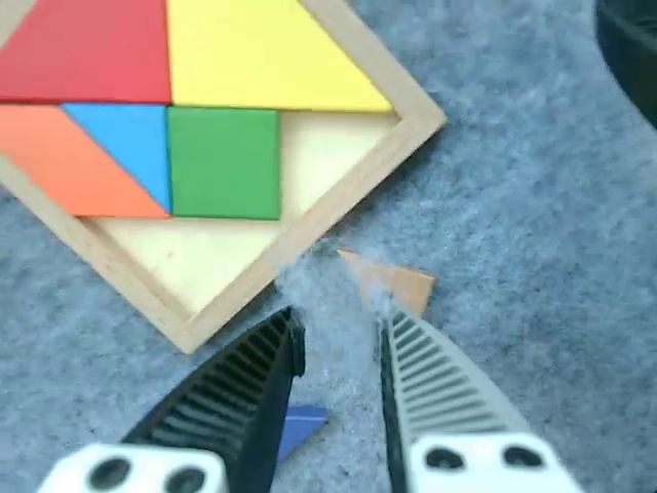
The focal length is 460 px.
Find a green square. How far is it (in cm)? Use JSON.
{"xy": [224, 151], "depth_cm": 14.6}
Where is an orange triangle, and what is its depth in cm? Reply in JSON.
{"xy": [80, 177], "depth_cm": 15.0}
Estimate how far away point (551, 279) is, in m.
0.160
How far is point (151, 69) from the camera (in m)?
0.141
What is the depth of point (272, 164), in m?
0.146
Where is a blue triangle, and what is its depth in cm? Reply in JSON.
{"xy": [130, 130], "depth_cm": 14.5}
